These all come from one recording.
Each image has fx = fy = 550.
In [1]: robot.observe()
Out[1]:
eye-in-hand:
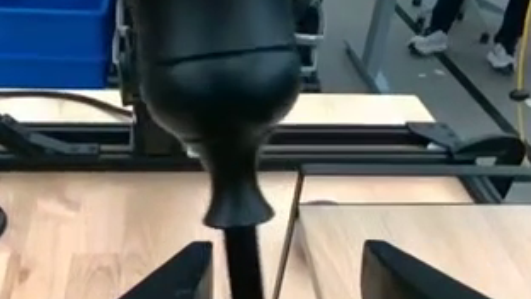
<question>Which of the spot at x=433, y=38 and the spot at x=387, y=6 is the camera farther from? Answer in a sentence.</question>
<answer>Of the pair the spot at x=433, y=38 and the spot at x=387, y=6, the one farther out is the spot at x=433, y=38.</answer>
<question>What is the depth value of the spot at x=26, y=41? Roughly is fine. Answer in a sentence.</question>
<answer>The spot at x=26, y=41 sits 2.2 m from the camera.</answer>
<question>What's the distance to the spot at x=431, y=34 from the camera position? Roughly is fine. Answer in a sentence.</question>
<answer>The distance between the lens and the spot at x=431, y=34 is 3.2 m.</answer>
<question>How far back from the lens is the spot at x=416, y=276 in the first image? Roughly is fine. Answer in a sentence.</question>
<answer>The distance between the lens and the spot at x=416, y=276 in the first image is 0.1 m.</answer>
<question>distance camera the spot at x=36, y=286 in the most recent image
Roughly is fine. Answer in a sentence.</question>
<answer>Relative to the camera, the spot at x=36, y=286 in the most recent image sits at a depth of 0.5 m.</answer>
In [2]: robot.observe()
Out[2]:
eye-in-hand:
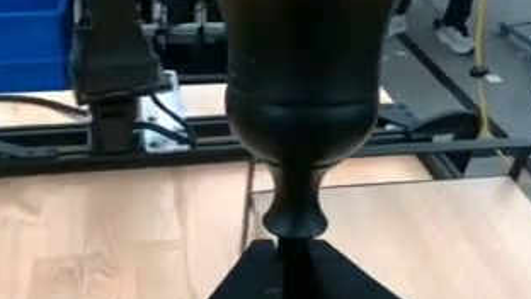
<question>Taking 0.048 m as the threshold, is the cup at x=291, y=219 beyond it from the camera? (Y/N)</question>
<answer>Y</answer>
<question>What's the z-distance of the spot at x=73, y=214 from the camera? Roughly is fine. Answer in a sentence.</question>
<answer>Relative to the camera, the spot at x=73, y=214 sits at a depth of 0.6 m.</answer>
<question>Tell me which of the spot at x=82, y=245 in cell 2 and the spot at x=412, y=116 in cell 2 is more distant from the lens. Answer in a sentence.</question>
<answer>Of the two, the spot at x=82, y=245 in cell 2 and the spot at x=412, y=116 in cell 2, the farther is the spot at x=412, y=116 in cell 2.</answer>
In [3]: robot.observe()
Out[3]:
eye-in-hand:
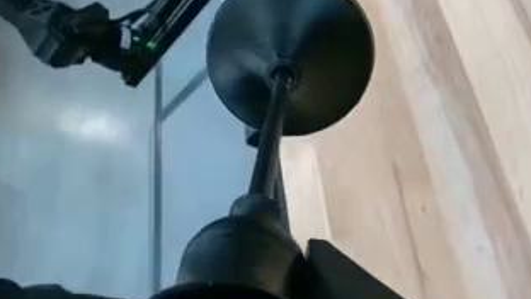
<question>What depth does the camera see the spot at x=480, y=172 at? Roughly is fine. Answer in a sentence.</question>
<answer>The distance between the lens and the spot at x=480, y=172 is 0.3 m.</answer>
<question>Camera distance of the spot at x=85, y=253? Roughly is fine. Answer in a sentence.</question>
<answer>Measured from the camera, the spot at x=85, y=253 is 3.0 m away.</answer>
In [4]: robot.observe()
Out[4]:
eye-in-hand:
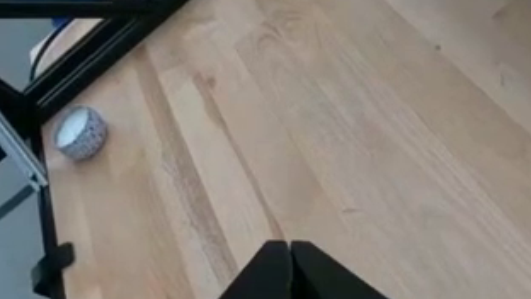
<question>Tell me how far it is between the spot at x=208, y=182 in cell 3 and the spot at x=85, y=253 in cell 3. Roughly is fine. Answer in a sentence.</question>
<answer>The distance of the spot at x=208, y=182 in cell 3 from the spot at x=85, y=253 in cell 3 is about 1.2 m.</answer>
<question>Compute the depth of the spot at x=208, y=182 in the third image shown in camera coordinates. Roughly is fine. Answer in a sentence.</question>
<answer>The distance from the camera to the spot at x=208, y=182 in the third image shown is 2.2 m.</answer>
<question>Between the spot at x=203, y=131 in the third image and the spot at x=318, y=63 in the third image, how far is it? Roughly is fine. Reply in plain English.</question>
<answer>Straight-line distance, the spot at x=318, y=63 in the third image to the spot at x=203, y=131 in the third image: 2.2 m.</answer>
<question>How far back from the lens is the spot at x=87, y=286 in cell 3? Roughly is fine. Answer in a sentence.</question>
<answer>The range from the camera to the spot at x=87, y=286 in cell 3 is 2.9 m.</answer>
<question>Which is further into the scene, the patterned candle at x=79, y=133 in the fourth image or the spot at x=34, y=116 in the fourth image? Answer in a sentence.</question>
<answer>Between the patterned candle at x=79, y=133 in the fourth image and the spot at x=34, y=116 in the fourth image, the greater distance from the camera belongs to the spot at x=34, y=116 in the fourth image.</answer>
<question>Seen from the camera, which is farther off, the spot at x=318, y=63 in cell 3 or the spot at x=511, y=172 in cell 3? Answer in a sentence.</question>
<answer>Checking the spot at x=318, y=63 in cell 3 against the spot at x=511, y=172 in cell 3, the farther from the camera turns out to be the spot at x=511, y=172 in cell 3.</answer>
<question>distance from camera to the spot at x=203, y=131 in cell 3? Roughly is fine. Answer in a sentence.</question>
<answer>The spot at x=203, y=131 in cell 3 lies at roughly 2.3 m from the camera.</answer>
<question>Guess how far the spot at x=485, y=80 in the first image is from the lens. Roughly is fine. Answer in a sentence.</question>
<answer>The spot at x=485, y=80 in the first image appears at a camera distance of 3.0 m.</answer>
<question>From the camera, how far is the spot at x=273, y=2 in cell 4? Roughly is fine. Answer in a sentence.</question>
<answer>The distance from the camera to the spot at x=273, y=2 in cell 4 is 0.6 m.</answer>
